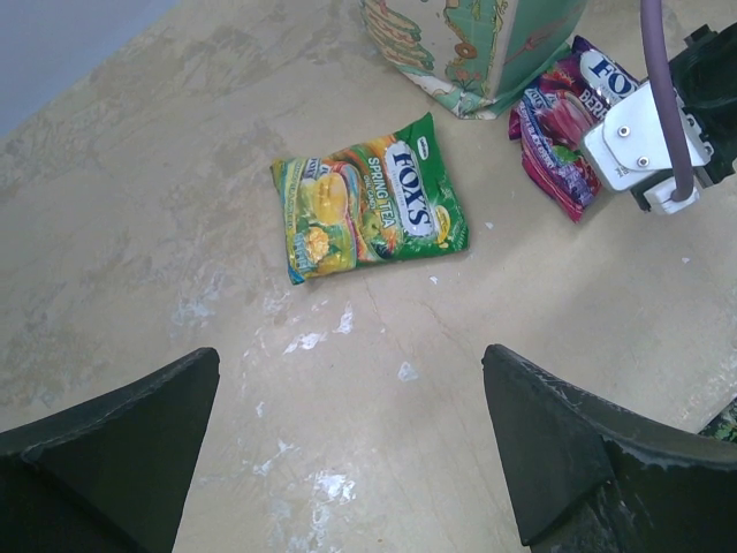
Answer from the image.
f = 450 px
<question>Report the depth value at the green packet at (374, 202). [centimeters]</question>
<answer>39.8 centimeters.</answer>
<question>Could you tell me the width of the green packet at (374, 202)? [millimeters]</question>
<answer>153 millimeters.</answer>
